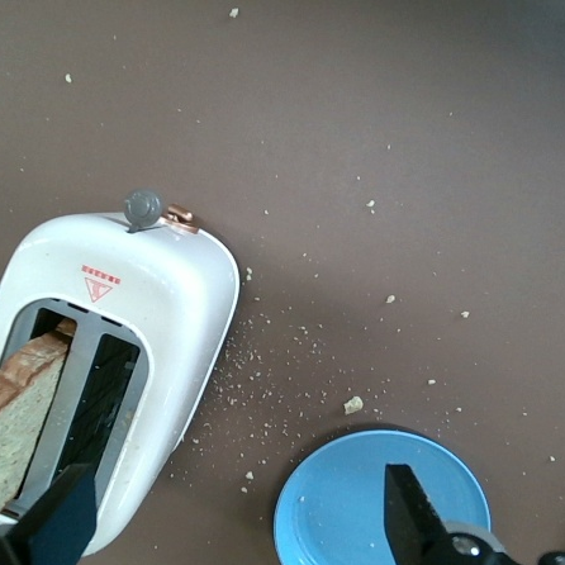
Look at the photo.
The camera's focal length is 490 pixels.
Gripper should back off from the blue plate at pixel x=328, y=514. Down or up in the image? Up
which way from the blue plate at pixel x=328, y=514 are the jaws in the image, right or left? Left
With a forward move of 18 cm, do the fingertips end up short of where they'd be level with the blue plate at pixel x=328, y=514? Yes
